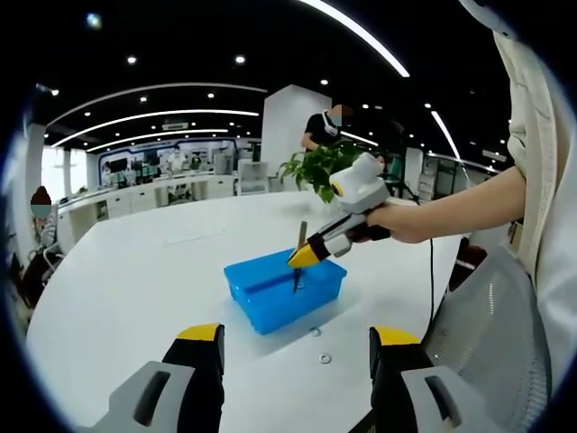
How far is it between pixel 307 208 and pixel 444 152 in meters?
5.299

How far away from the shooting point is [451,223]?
19.6cm

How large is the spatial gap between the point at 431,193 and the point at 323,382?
5.733 m

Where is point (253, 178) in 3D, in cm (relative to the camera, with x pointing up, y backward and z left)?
(88.2, -280.2, 70.5)

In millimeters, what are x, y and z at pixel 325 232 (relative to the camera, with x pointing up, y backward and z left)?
(4, -299, -42)

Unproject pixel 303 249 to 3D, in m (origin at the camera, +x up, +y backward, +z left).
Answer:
(-0.021, -0.275, -0.006)

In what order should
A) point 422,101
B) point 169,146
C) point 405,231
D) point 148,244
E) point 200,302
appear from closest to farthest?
point 405,231 < point 200,302 < point 148,244 < point 422,101 < point 169,146

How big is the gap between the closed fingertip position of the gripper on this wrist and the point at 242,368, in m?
0.136

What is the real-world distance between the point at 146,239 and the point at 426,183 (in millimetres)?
5872

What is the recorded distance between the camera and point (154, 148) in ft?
12.280

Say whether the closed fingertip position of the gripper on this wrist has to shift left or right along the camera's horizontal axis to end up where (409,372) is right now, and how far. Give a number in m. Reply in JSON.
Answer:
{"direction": "right", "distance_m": 0.044}

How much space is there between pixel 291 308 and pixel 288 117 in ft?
10.784

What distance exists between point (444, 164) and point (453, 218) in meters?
5.779

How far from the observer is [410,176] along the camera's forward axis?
4.509 metres

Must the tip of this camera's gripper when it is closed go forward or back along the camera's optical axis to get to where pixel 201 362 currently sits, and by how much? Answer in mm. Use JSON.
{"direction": "back", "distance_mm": 54}

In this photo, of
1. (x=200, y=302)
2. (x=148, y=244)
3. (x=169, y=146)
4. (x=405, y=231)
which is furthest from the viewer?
(x=169, y=146)

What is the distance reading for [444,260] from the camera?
1.494 feet

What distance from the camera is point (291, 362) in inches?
7.62

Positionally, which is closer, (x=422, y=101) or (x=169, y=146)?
(x=422, y=101)

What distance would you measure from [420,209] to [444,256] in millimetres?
402

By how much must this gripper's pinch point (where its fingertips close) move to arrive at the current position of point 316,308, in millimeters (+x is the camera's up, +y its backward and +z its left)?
(-60, -173, -25)

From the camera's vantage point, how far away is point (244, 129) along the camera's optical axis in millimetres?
4795

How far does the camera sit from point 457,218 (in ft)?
0.617

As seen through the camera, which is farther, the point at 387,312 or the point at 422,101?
the point at 422,101

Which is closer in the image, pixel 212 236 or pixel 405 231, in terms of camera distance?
pixel 405 231

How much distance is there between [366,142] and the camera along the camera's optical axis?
4240 millimetres

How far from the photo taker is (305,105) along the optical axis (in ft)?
9.157
